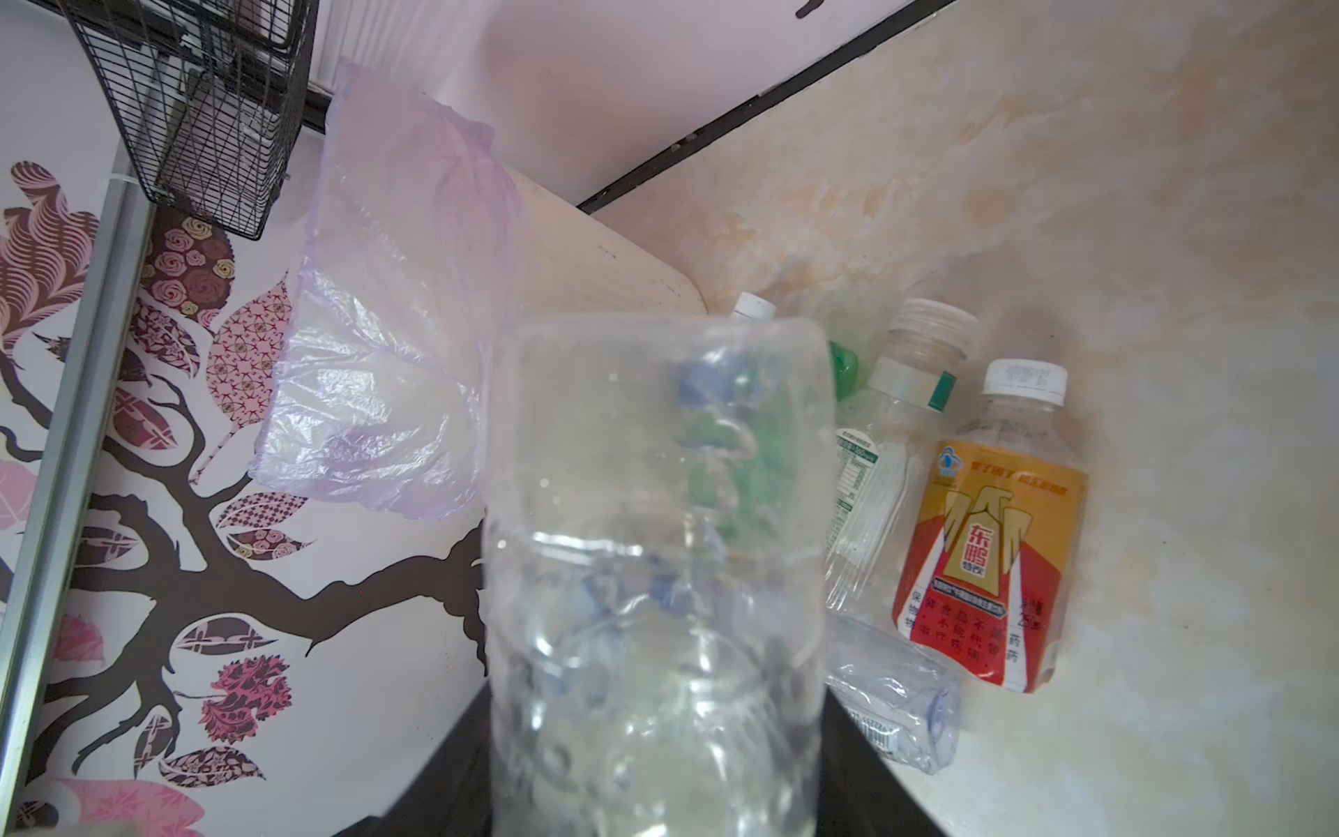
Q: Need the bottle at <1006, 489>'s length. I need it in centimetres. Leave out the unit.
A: 13.0
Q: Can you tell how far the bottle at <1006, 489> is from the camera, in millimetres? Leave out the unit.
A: 197
